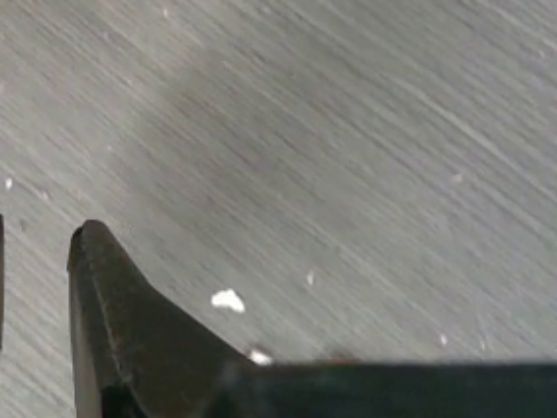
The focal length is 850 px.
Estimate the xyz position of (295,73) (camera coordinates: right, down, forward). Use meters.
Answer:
(0.005, -0.044, 0.285)

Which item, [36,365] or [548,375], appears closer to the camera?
[548,375]

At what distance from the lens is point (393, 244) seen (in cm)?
29.2

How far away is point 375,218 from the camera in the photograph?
291 mm

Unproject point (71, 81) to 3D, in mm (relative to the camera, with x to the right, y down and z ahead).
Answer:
(-69, -43, 279)

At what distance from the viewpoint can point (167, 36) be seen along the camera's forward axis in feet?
0.921

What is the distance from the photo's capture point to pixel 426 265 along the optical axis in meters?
0.293

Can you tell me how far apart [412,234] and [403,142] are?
3.0 cm

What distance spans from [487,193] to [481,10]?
5.8 centimetres

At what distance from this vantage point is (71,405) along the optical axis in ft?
0.942

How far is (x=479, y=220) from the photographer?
294mm

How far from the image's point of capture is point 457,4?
28.8 centimetres

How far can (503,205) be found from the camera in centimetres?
29.4

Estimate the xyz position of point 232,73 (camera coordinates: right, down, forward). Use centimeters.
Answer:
(-1.5, -4.5, 28.4)

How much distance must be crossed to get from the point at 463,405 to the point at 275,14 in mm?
256

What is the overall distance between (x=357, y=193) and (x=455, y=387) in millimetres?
253

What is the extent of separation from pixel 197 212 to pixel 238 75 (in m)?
0.047

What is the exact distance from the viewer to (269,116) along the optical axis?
0.938 ft

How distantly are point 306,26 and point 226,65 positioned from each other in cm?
2.9
